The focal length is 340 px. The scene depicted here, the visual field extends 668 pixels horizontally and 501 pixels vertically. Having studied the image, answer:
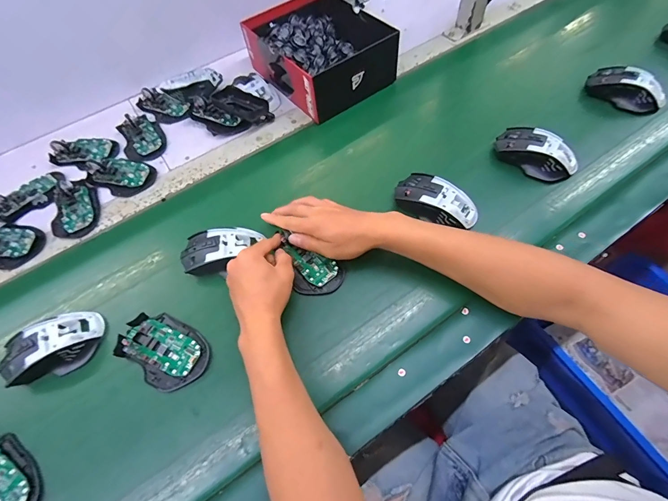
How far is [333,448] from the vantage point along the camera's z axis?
325 millimetres

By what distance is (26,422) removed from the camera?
386 millimetres

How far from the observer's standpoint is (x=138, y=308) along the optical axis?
447mm

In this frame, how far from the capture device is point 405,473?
486mm

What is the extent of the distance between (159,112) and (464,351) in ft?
2.178

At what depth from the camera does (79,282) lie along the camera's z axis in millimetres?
471

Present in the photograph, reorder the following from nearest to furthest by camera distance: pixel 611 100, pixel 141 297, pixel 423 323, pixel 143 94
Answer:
pixel 423 323 → pixel 141 297 → pixel 611 100 → pixel 143 94

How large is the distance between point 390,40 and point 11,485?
777 mm

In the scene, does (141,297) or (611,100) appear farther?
(611,100)

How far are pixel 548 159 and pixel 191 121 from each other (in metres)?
0.592

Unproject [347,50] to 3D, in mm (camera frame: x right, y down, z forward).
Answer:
(27, -400, 677)

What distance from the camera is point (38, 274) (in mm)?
481

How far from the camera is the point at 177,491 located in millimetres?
341

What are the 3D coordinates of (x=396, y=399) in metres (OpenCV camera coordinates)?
(0.069, 0.164, 0.373)

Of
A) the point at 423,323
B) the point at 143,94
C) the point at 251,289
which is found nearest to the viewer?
the point at 251,289

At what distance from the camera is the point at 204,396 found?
38.7cm

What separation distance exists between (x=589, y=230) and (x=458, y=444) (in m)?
0.346

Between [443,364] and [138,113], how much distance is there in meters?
0.684

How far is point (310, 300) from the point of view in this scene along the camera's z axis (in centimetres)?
43.2

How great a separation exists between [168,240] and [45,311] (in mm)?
174

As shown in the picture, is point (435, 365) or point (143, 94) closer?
point (435, 365)

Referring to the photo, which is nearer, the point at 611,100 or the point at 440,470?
the point at 440,470

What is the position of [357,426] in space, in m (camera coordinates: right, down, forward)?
(0.024, 0.187, 0.359)
